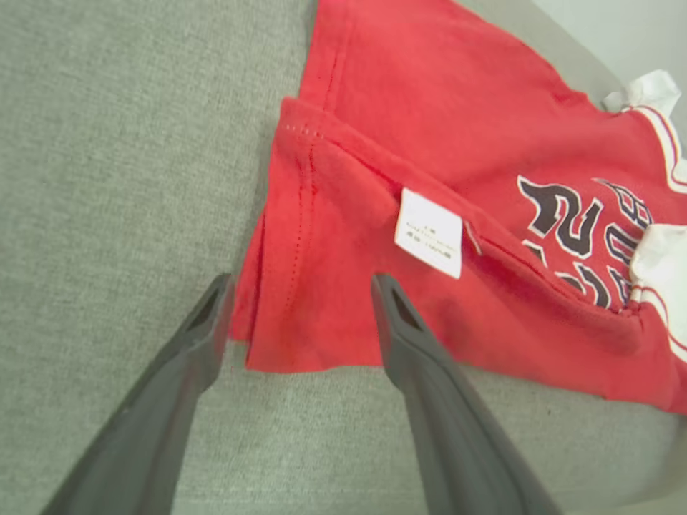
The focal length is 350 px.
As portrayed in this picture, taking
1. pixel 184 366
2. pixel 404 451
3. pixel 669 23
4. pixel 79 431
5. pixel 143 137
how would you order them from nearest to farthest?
pixel 184 366 < pixel 79 431 < pixel 143 137 < pixel 404 451 < pixel 669 23

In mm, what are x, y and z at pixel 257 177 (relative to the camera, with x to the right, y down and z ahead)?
(-33, -31, 132)

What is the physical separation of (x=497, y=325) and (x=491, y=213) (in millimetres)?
58

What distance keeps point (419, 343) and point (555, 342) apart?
0.149 meters

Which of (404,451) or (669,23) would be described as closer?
(404,451)

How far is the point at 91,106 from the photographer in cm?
10.7

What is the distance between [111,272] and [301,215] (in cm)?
6.6

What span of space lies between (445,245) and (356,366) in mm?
58

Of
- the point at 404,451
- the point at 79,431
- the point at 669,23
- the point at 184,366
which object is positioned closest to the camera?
the point at 184,366

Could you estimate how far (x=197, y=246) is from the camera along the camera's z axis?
0.116 m

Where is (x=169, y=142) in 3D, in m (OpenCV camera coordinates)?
(-0.061, -0.041, 0.117)

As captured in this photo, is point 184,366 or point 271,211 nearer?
point 184,366

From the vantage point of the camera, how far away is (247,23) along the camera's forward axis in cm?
14.4

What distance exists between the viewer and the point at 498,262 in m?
0.161

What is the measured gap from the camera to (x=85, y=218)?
10.0cm

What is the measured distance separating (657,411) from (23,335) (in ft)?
1.221

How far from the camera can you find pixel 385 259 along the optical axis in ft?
0.465

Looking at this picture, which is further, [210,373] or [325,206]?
[325,206]

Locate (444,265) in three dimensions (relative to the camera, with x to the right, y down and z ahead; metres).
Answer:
(0.034, 0.003, 0.124)

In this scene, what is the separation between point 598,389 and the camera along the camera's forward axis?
0.213m

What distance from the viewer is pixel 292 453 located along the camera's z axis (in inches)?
4.82

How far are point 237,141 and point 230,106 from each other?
15 mm

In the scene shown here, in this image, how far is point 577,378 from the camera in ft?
0.661
